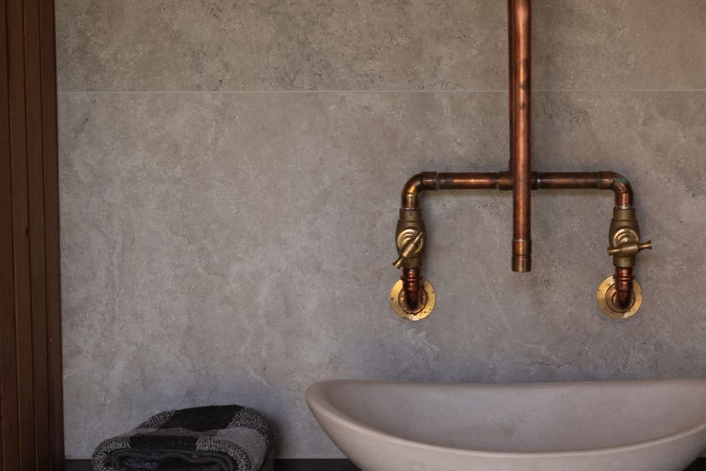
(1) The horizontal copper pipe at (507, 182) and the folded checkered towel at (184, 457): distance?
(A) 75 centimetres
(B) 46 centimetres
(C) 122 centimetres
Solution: (B)
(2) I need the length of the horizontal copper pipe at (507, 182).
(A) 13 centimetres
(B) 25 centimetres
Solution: (B)
